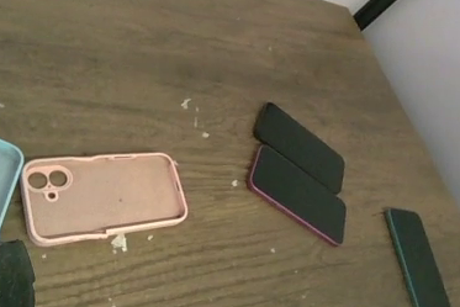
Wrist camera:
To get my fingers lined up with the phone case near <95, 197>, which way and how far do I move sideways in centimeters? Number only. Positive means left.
14.5
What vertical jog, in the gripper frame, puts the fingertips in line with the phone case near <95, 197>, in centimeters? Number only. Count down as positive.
20.3
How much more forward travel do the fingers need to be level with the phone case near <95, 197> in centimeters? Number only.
28.8
